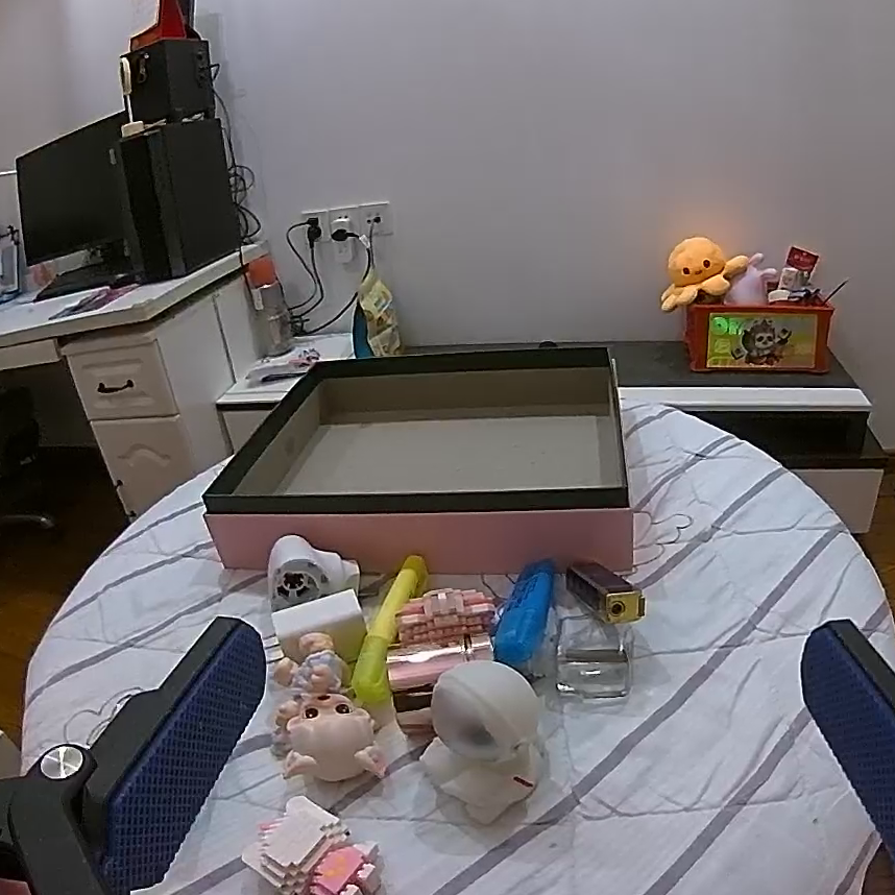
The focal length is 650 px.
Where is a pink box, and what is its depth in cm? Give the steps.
Position in the image: (480, 460)
Endpoints: (228, 465), (624, 459)
Size in the image = sqrt((624 - 228)^2 + (465 - 459)^2) = 396 px
Actual size ≈ 29.3 cm
Distance = focal length * actual size / size in the image = 650 * 29.3 / 396 = 48.1 cm
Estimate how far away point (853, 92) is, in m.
1.220
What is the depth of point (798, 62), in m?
1.210
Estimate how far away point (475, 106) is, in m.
1.360
